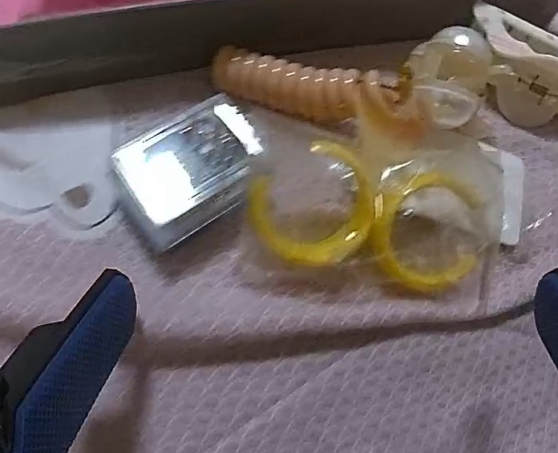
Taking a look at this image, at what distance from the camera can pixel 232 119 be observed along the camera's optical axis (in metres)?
0.153

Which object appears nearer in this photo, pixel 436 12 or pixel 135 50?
pixel 135 50

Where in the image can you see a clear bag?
(365, 224)

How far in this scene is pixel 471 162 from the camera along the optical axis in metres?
0.164

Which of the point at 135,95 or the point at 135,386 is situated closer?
the point at 135,386

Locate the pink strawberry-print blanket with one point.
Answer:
(252,432)

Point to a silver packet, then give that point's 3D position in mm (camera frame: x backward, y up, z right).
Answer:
(184, 167), at (-146, 17, -28)

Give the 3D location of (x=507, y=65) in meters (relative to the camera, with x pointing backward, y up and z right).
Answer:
(-0.183, 0.066, 0.095)

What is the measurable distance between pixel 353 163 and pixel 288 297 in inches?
1.76

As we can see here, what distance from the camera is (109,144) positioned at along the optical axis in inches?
6.47

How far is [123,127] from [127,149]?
0.027 meters

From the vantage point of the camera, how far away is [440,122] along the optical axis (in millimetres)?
161

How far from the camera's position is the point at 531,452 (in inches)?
5.49

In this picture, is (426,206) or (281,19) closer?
(426,206)

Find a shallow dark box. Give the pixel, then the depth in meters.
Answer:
(252, 24), 0.169 meters

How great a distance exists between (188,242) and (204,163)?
0.084 feet

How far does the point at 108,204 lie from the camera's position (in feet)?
0.508

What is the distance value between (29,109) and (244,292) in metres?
0.105

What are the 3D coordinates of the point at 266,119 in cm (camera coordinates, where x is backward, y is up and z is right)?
(-17.5, 3.8, -0.5)

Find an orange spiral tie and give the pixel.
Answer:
(285, 82)

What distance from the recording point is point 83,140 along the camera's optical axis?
16.3 centimetres

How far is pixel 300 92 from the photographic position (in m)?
0.165
